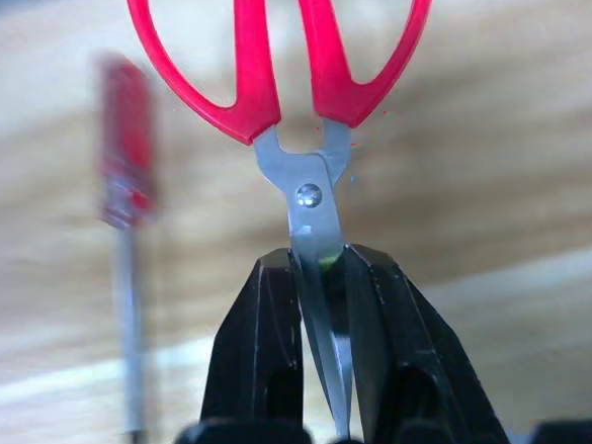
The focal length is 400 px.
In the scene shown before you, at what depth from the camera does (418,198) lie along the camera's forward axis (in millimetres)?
162

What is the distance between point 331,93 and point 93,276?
0.445 feet

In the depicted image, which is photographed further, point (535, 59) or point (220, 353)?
point (535, 59)

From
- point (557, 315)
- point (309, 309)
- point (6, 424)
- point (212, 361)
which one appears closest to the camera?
point (212, 361)

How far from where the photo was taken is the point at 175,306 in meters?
0.17

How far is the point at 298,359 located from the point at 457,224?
4.43 inches

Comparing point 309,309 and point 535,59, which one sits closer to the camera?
point 309,309

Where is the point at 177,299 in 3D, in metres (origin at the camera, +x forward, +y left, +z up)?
(0.167, 0.050, -0.033)

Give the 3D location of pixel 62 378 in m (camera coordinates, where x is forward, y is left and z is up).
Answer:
(0.164, 0.099, -0.066)

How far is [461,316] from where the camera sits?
0.15m

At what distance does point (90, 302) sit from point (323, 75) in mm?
140

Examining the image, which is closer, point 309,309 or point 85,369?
point 309,309

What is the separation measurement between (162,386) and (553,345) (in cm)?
14.5

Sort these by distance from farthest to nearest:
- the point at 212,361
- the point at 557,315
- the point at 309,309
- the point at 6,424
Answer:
the point at 6,424 > the point at 557,315 > the point at 309,309 > the point at 212,361

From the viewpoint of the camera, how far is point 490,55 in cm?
17.9

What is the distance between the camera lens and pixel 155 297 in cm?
16.9

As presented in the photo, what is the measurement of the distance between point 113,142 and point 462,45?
6.47 inches

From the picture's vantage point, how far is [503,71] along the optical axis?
17.5cm

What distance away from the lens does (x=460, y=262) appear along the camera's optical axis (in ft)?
0.50

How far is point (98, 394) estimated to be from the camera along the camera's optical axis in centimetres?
15.9

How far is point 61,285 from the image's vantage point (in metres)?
0.18

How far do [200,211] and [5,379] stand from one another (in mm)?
112

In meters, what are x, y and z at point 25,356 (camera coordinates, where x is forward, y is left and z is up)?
(0.170, 0.119, -0.059)
